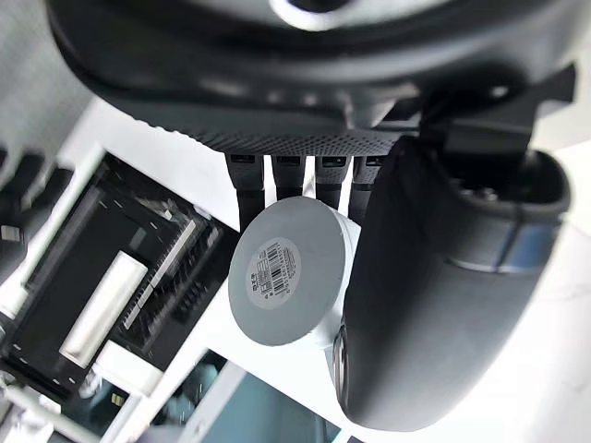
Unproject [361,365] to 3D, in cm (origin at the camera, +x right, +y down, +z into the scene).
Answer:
(1.3, 3.1, 6.5)

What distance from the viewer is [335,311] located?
9.4 centimetres

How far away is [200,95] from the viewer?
0.162 ft

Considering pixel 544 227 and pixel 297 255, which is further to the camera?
pixel 297 255

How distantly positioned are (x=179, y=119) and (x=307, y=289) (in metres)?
0.068

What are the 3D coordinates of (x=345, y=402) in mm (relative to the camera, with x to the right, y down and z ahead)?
(10, 45, 74)

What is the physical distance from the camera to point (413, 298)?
48 millimetres

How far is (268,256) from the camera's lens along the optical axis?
122mm

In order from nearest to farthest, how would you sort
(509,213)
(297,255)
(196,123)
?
(509,213) → (196,123) → (297,255)

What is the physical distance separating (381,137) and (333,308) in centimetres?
5.6

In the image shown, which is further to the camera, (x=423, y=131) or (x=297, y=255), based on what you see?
(x=297, y=255)

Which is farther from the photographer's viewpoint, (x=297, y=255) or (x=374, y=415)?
(x=297, y=255)

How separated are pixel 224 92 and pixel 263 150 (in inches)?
2.23

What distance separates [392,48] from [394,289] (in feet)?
0.127

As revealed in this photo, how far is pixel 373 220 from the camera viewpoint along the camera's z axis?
0.186 feet

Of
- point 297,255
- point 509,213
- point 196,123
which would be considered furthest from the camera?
point 297,255

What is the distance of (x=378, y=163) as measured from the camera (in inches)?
4.93

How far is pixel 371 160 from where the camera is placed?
0.421ft

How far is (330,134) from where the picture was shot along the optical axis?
0.066 metres

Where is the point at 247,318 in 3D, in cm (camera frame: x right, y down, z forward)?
(-2.6, 3.6, 11.8)

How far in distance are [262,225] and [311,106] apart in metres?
0.085

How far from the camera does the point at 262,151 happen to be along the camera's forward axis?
107mm
